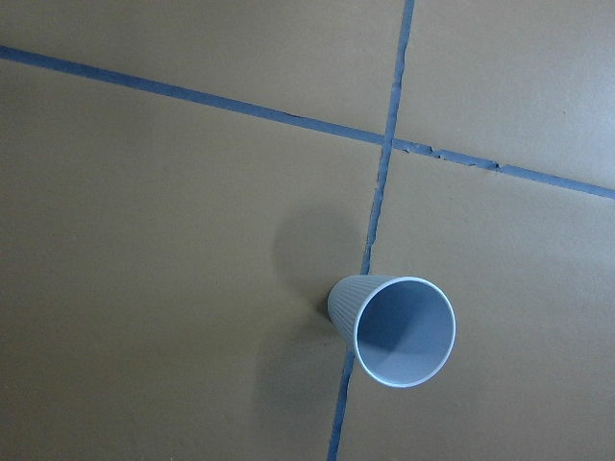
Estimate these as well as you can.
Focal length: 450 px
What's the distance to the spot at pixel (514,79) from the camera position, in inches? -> 18.4
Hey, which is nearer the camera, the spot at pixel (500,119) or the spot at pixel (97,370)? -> spot at pixel (97,370)
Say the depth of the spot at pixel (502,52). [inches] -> 18.2
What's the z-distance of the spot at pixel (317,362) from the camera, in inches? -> 16.8
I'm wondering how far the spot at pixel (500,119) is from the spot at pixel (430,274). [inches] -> 7.0
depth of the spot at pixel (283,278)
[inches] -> 16.3
